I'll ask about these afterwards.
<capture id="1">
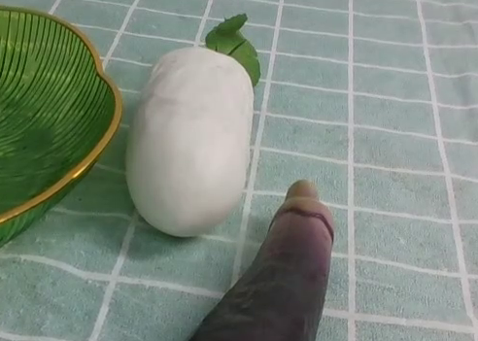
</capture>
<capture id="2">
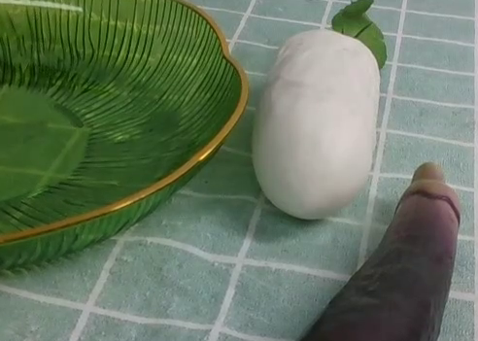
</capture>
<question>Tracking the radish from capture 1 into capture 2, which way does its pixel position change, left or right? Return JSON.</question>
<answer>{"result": "right"}</answer>
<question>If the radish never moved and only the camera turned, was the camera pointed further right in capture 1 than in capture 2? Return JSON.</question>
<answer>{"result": "yes"}</answer>
